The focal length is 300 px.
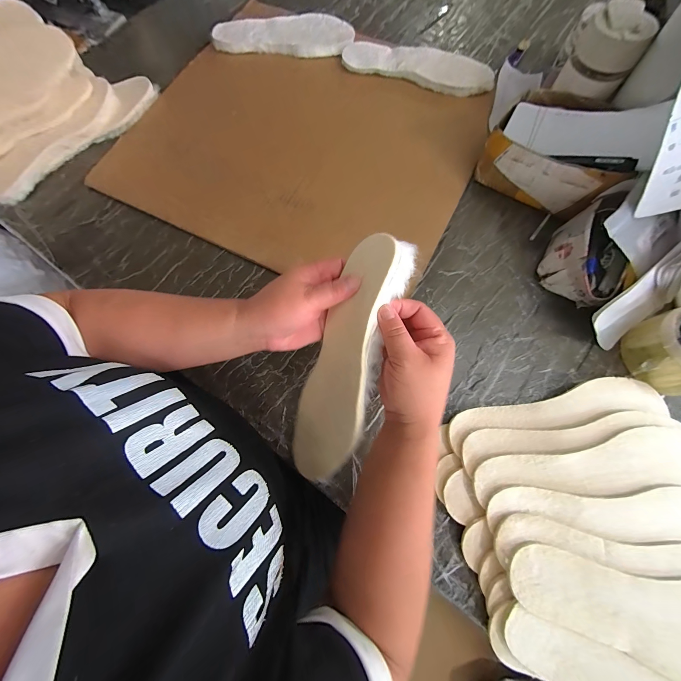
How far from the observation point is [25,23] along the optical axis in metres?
0.475

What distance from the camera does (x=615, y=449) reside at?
33.8 cm

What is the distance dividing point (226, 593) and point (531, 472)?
0.327 metres

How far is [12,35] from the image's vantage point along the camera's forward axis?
1.534 feet

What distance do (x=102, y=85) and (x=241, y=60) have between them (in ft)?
0.848

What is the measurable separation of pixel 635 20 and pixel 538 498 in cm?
60.3

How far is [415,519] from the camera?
0.804ft

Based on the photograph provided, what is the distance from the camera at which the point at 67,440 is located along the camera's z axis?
192 mm

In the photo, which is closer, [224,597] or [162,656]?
[162,656]

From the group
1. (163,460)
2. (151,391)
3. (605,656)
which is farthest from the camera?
(605,656)

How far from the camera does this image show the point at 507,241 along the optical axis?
1.534ft

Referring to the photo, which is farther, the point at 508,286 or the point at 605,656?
the point at 508,286

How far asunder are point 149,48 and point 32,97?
0.906 ft

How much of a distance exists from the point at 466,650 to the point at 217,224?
1.440 metres

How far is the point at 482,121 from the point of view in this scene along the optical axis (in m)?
0.534

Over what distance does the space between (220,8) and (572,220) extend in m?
0.836

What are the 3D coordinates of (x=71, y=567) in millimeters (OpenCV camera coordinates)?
(-139, 117, 153)

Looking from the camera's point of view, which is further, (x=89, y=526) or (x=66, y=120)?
(x=66, y=120)

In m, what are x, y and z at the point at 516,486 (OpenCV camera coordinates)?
(0.199, 0.164, 0.334)

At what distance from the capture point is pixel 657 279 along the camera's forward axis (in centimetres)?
35.9

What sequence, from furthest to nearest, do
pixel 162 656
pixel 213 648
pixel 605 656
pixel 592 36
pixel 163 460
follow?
pixel 592 36 > pixel 605 656 > pixel 163 460 > pixel 213 648 > pixel 162 656

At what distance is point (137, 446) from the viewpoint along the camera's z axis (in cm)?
22.2

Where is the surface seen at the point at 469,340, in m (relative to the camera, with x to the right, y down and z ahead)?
(0.185, 0.000, 0.422)
